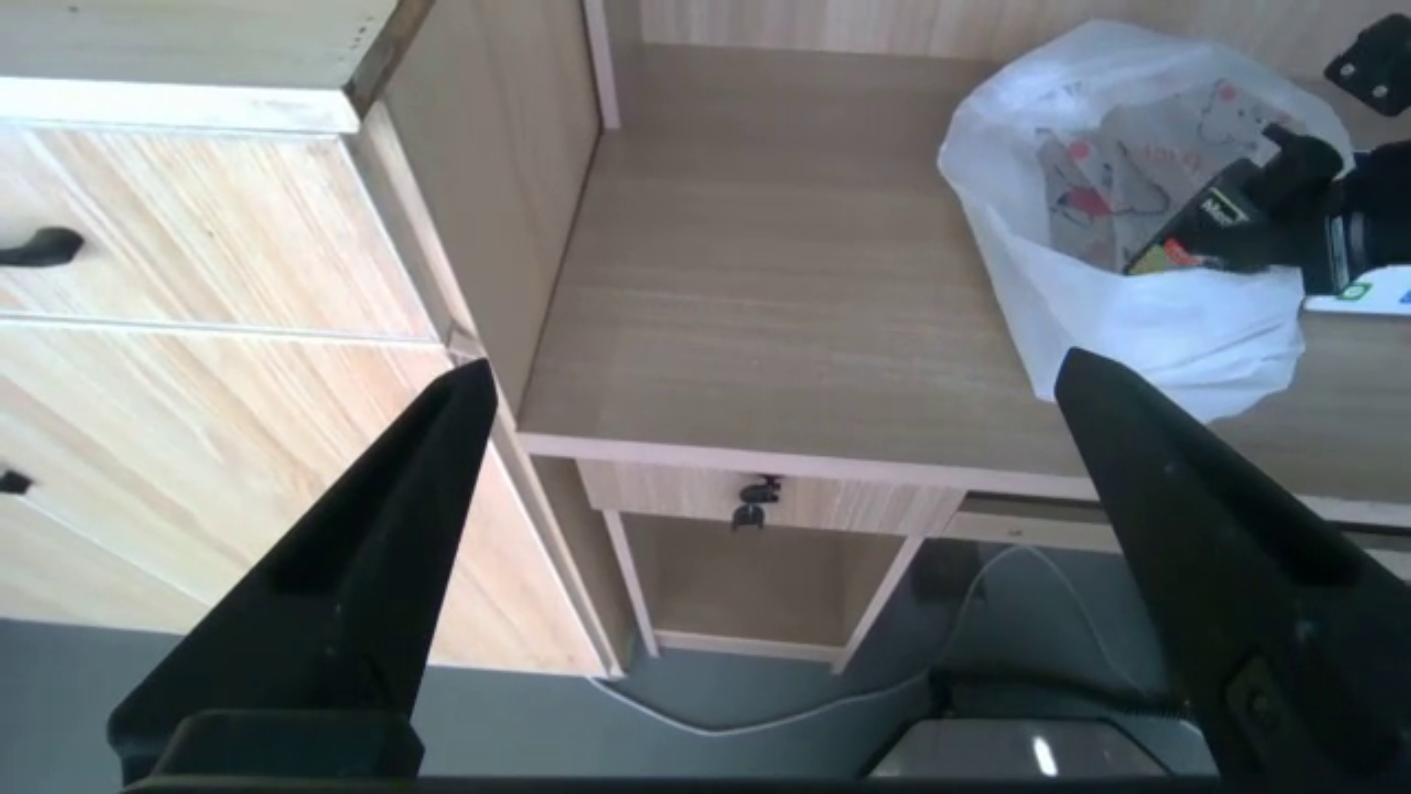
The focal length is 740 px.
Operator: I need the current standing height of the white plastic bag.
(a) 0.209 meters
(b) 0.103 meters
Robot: (b)
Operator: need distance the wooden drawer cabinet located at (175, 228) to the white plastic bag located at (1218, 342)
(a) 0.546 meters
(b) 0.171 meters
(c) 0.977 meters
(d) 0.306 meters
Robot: (a)
